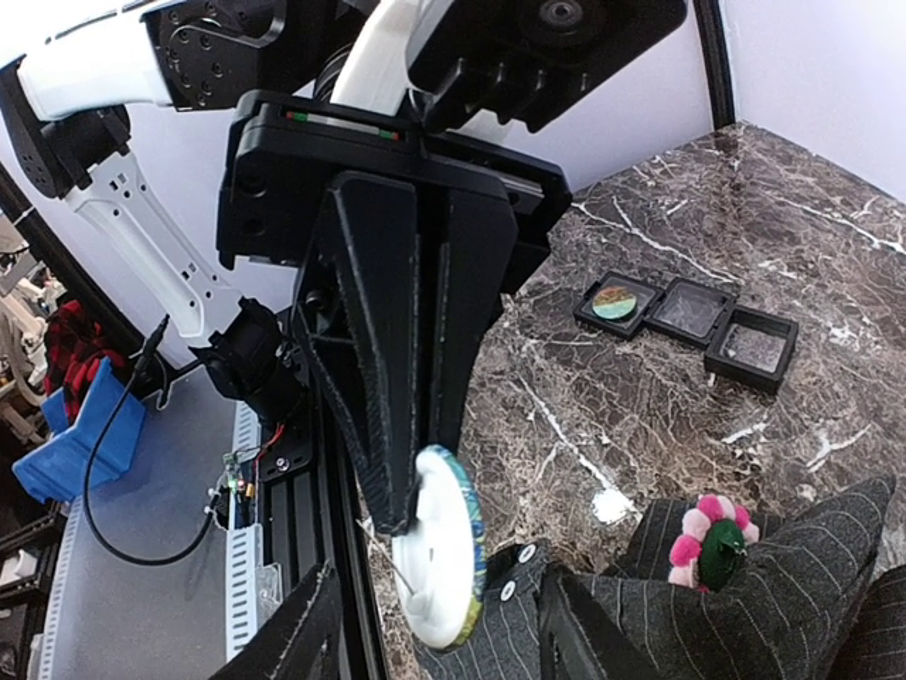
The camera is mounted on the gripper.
Where is the pink brooch located with respect to the camera? Answer as x, y, z in centimetres, with axes x right, y down, z forward.
Answer: [13.6, 10.1, 19.7]
vector from the fingertips to the white disc, camera axes (x right, y down, z forward), in centimetres?
Answer: [0.0, -0.9, -0.8]
